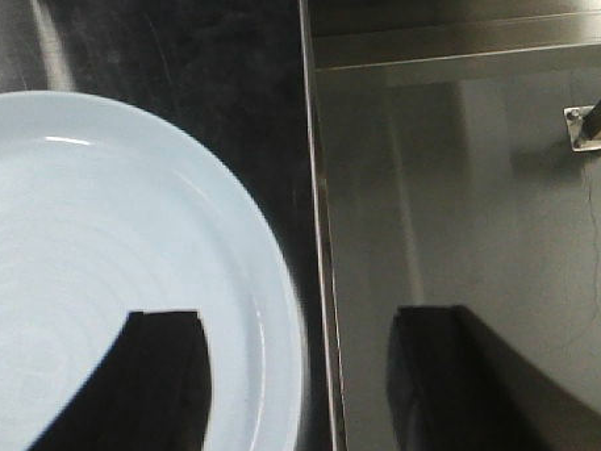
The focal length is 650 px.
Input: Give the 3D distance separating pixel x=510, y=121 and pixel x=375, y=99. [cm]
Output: About 22.2 centimetres
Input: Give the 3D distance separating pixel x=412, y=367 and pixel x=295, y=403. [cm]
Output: About 10.5 centimetres
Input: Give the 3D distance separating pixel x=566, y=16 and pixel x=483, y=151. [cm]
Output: About 39.4 centimetres
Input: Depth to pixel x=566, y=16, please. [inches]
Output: About 26.6 inches
